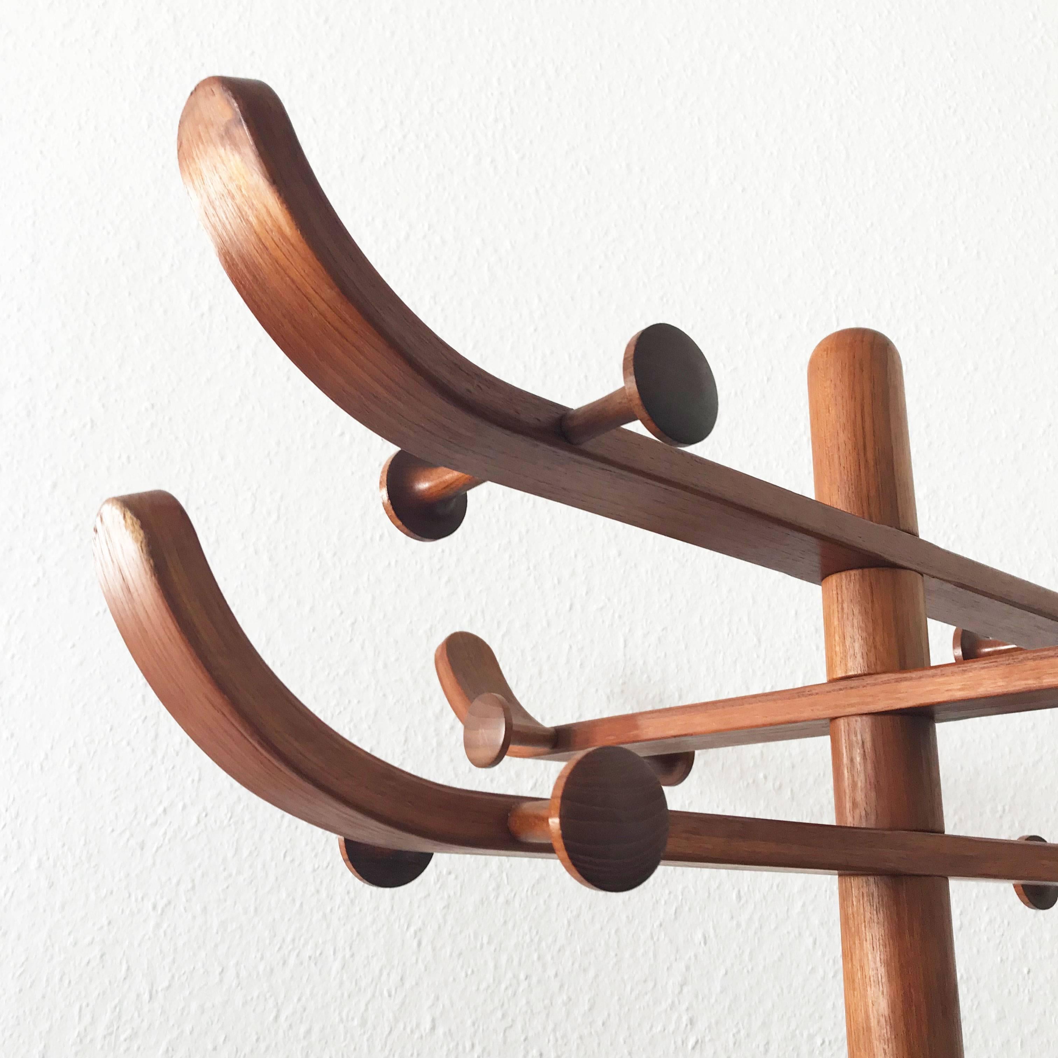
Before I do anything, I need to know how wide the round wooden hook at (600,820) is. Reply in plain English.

I'd put it at 4.7 centimetres.

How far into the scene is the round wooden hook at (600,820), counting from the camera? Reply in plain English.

The depth is 55.0 centimetres.

